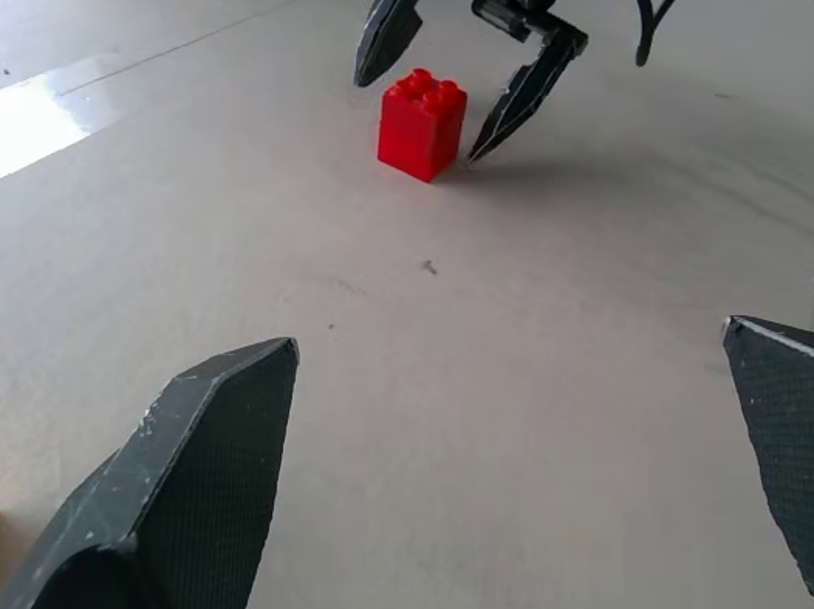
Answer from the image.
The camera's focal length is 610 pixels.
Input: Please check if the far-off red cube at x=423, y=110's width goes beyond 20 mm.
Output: Yep.
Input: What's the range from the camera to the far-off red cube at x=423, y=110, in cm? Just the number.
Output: 27.4
